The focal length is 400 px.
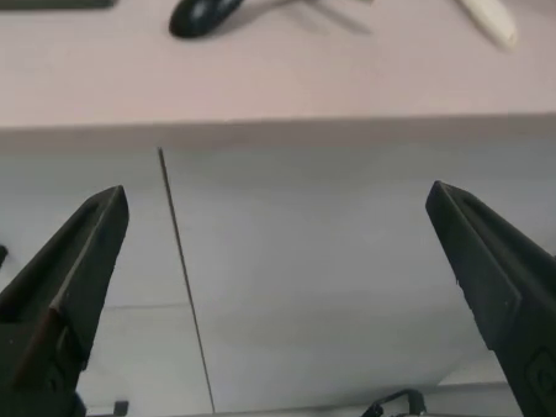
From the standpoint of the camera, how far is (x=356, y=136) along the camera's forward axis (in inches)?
9.09

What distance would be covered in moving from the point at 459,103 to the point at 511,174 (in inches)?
3.81

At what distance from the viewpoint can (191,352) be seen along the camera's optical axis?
1.631 feet

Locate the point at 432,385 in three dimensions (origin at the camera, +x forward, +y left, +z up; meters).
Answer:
(0.804, -0.304, -0.352)

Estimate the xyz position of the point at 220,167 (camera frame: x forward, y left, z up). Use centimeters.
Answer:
(25.4, 3.8, 2.6)

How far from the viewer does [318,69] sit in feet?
0.832

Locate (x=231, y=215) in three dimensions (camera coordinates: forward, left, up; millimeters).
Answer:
(295, 35, -5)

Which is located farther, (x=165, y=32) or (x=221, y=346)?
(x=221, y=346)

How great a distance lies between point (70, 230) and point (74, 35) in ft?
0.735

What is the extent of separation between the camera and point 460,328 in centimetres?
55.8

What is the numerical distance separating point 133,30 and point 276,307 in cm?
29.5

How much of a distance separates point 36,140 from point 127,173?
0.184 ft

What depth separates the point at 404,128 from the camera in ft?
0.760

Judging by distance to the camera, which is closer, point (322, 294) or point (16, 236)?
point (16, 236)

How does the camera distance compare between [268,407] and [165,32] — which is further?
[268,407]

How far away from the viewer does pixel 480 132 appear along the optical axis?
0.788ft

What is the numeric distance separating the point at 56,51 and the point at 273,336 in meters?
0.378

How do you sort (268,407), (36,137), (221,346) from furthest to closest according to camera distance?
1. (268,407)
2. (221,346)
3. (36,137)

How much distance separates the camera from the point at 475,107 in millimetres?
237

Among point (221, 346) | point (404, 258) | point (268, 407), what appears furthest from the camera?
point (268, 407)

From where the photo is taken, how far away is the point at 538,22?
12.99 inches

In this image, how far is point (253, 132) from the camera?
220mm

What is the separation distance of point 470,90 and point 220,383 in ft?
1.787
